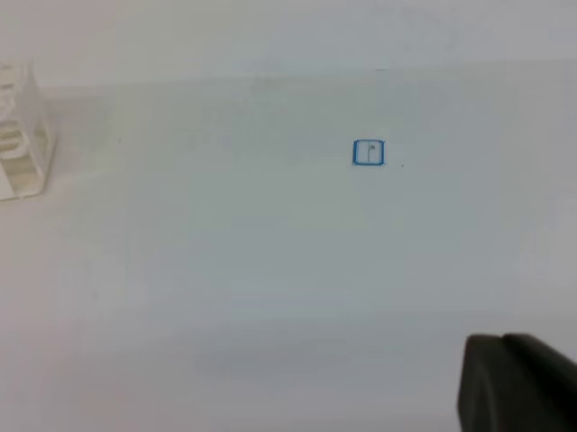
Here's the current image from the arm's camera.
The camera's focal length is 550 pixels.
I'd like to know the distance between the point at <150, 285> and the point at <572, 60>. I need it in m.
roughly 0.443 meters
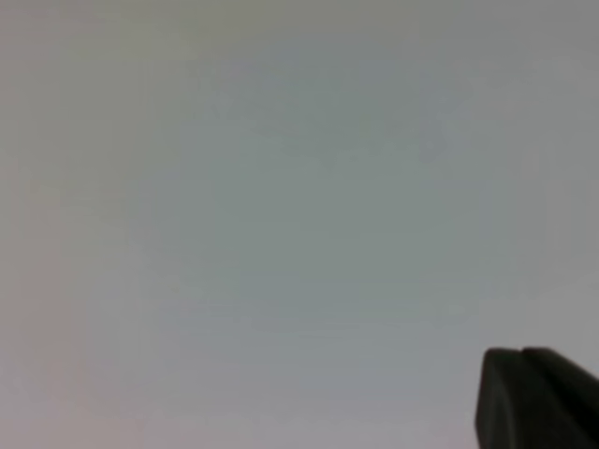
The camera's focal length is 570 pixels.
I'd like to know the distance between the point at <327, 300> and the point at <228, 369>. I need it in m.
roughly 0.114 meters
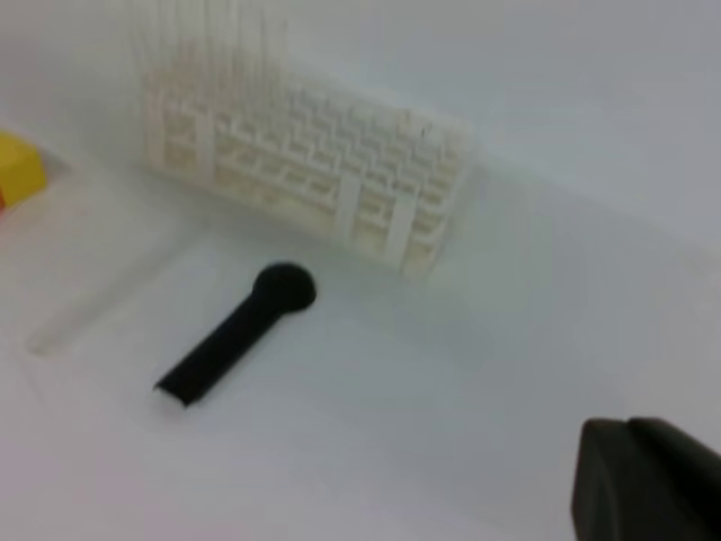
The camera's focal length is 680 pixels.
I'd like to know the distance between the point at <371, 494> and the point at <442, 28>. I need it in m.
roughly 0.380 meters
